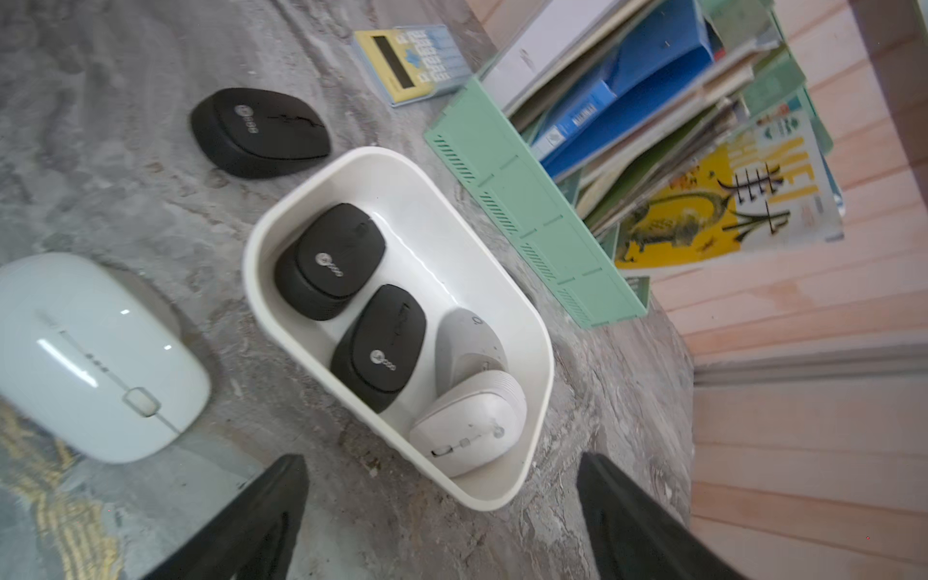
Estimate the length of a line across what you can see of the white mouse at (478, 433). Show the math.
Physical size ≈ 6.0 cm
Opposite edges: (449, 391), (495, 457)
Apparent size = √((495 − 449)² + (457 − 391)²) = 80 px
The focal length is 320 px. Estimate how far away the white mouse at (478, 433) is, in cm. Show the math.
Depth = focal length × physical size ÷ apparent size = 320 × 6.0 ÷ 80 = 24.0 cm
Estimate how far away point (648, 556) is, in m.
0.066
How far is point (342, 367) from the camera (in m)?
0.228
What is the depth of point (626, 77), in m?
0.292
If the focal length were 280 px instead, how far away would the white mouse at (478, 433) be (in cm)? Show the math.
Depth = focal length × physical size ÷ apparent size = 280 × 6.0 ÷ 80 = 21.0 cm
